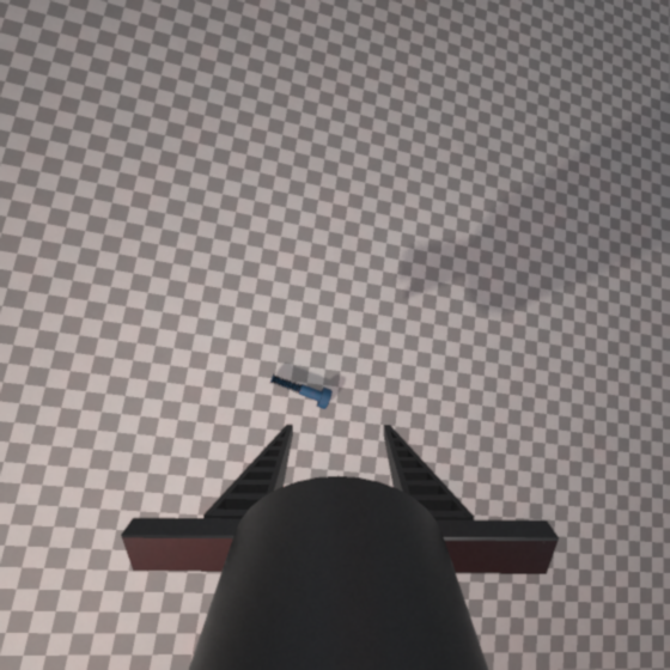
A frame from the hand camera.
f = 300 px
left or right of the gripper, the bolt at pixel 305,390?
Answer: left
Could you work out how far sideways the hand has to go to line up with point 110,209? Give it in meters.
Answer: left: 0.163 meters
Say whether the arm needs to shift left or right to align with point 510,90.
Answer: right
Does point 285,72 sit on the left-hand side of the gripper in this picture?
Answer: yes
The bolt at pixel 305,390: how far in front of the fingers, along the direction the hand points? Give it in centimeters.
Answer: approximately 7.3 centimeters
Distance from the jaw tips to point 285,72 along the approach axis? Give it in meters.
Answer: approximately 0.193 meters
